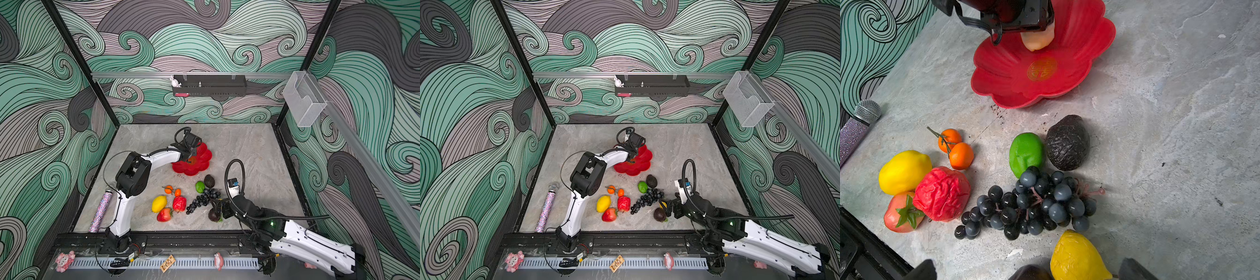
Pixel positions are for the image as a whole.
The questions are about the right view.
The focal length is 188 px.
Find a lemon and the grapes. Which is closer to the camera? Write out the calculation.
Lemon: at (1076, 263), depth: about 16.9 cm
Grapes: at (1030, 206), depth: about 21.9 cm
Depths: 16.9 < 21.9
Closer to the camera: lemon
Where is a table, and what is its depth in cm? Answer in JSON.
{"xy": [1186, 142], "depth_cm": 22.8}
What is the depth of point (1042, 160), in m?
0.25
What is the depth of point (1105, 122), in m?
0.28
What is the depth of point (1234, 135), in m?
0.21
